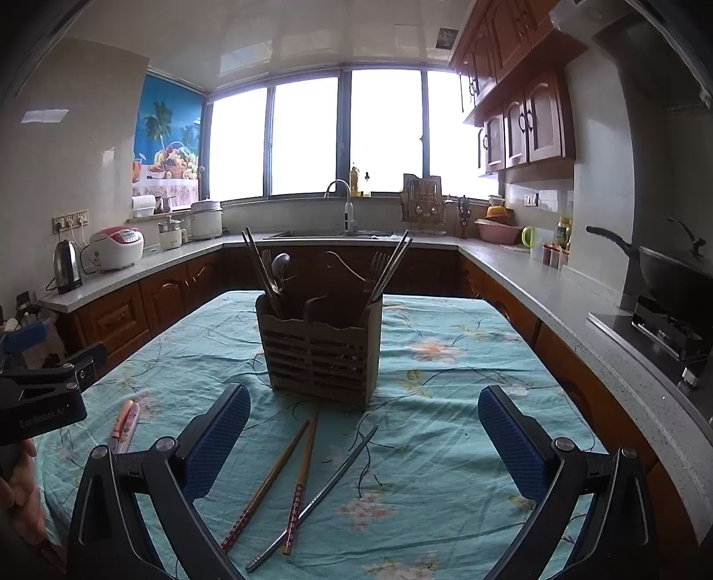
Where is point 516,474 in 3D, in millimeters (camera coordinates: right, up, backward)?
(51, -55, -67)

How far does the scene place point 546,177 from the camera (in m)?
1.164

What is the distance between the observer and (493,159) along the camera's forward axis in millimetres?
1388

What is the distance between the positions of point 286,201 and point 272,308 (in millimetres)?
1893

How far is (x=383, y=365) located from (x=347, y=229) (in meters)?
1.549

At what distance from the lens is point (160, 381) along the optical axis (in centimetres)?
34.5

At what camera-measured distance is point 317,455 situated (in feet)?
0.851

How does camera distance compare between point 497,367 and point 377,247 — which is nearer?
point 497,367

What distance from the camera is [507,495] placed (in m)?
0.191

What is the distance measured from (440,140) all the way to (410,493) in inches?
89.20

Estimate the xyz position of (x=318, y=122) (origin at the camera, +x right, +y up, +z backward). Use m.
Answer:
(-0.355, 1.501, -1.870)

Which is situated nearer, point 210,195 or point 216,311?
point 216,311

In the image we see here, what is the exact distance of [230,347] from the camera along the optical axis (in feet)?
1.526

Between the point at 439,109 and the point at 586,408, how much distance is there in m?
2.254

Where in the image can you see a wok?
(673, 277)

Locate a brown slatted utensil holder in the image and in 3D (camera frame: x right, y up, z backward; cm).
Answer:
(321,350), at (-4.8, -5.3, -31.8)

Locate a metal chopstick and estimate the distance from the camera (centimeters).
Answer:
(326, 490), 21.5 centimeters

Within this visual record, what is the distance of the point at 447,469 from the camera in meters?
0.237

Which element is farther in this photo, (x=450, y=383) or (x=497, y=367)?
(x=497, y=367)

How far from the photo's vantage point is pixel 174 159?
5.324 ft
